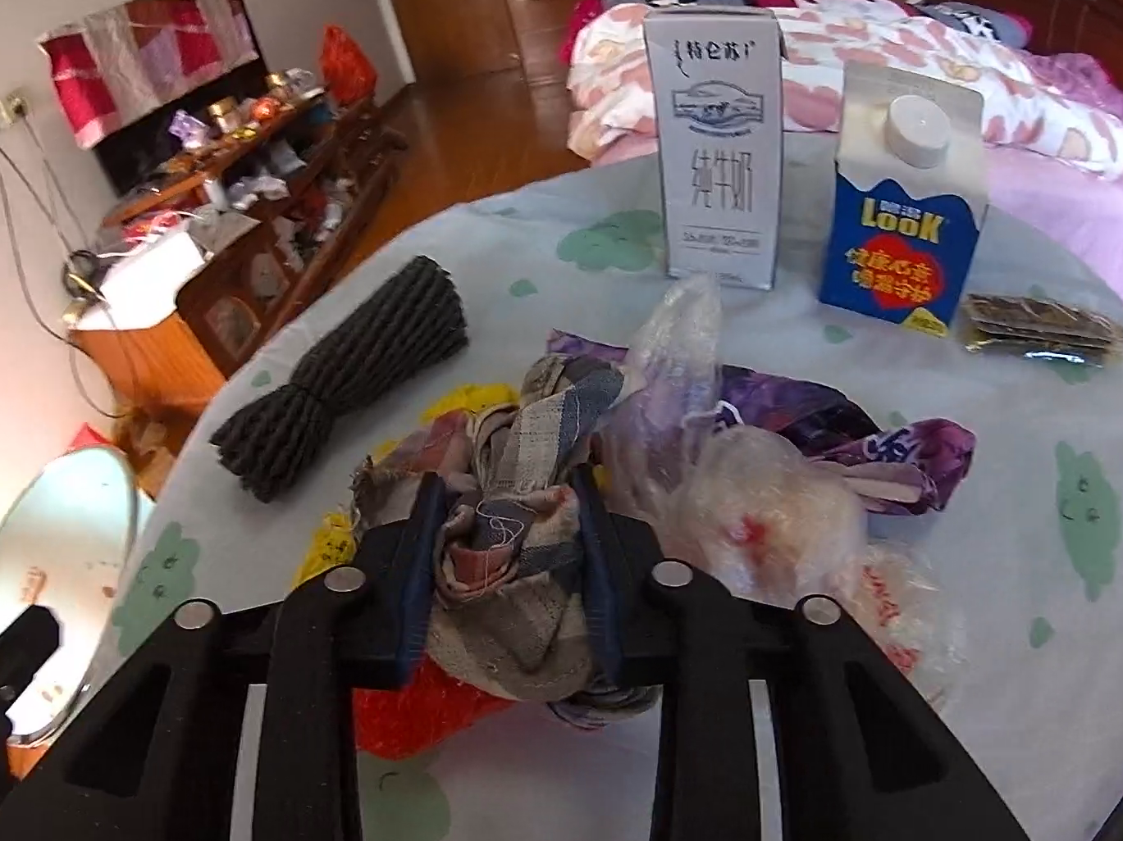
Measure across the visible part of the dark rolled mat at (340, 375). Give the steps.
Actual size ≈ 3.4 cm
Endpoints: (315, 343), (366, 407)
Size in pixels = √((366 - 315)² + (407 - 343)²) = 82 px
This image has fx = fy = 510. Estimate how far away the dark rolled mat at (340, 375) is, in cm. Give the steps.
Depth = focal length · actual size / size in pixels = 510 · 3.4 / 82 = 21.1 cm
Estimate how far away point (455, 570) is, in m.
0.09
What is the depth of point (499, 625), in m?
0.09
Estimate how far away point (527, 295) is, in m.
0.25
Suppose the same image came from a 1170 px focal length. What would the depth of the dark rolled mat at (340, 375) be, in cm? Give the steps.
Depth = focal length · actual size / size in pixels = 1170 · 3.4 / 82 = 48.5 cm
